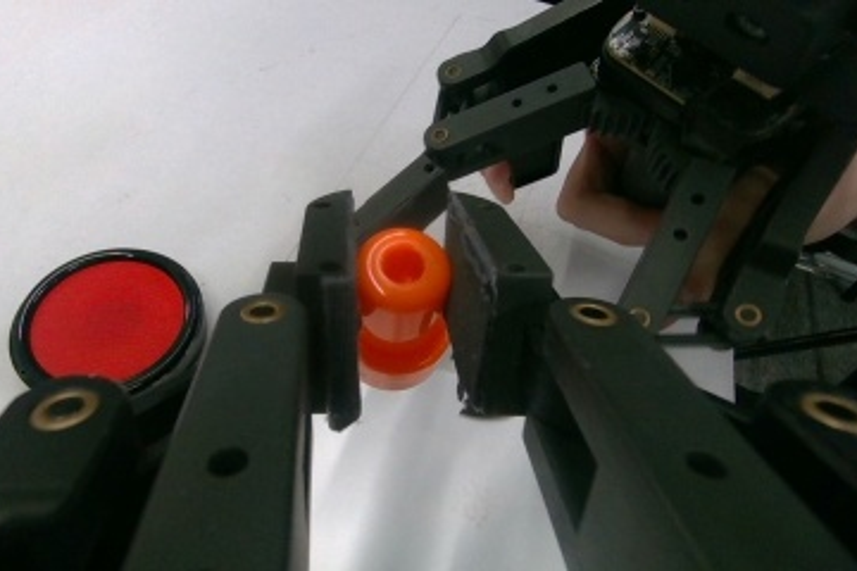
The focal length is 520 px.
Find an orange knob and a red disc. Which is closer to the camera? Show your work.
Orange knob: at (403, 274), depth ≈ 11.1 cm
Red disc: at (110, 315), depth ≈ 19.6 cm
Depths: 11.1 < 19.6
Closer: orange knob
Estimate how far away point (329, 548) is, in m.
0.168
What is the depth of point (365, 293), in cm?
10.6
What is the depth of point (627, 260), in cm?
25.7
